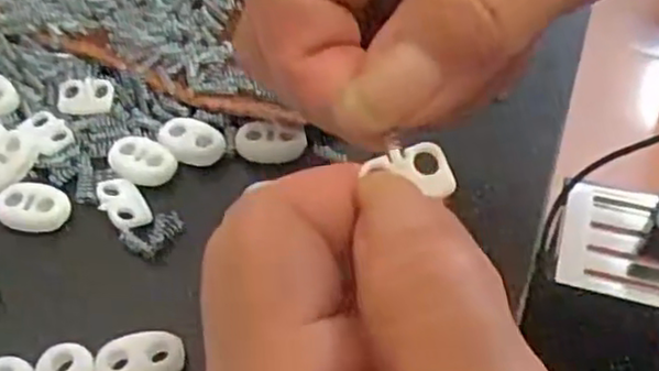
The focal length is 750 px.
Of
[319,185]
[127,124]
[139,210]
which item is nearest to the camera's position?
[319,185]

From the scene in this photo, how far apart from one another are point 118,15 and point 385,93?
16.5 cm

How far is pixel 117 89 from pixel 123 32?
0.026 meters

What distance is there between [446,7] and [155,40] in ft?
0.509

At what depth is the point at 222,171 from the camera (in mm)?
239

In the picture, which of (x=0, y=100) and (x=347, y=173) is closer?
(x=347, y=173)

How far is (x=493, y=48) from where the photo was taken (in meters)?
0.142

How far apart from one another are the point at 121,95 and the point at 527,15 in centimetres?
15.8

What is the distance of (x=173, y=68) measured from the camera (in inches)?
10.28

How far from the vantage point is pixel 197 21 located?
0.916ft

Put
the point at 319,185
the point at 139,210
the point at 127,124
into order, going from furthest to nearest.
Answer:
the point at 127,124, the point at 139,210, the point at 319,185

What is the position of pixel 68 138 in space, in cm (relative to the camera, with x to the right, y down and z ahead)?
(-8.5, -1.5, 24.7)

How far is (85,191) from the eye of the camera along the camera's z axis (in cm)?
23.6

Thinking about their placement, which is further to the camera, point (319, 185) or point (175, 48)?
point (175, 48)

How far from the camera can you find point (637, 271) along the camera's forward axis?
2.348ft

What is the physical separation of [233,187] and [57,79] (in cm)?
7.8

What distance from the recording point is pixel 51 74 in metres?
0.265

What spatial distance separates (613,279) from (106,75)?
580 millimetres

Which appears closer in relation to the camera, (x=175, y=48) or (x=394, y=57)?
(x=394, y=57)

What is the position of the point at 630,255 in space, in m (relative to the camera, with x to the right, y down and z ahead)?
(0.289, 0.068, 0.714)

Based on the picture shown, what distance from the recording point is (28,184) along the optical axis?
0.757ft

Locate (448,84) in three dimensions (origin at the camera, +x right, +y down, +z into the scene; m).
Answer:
(0.023, -0.020, 0.145)

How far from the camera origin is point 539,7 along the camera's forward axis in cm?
14.1
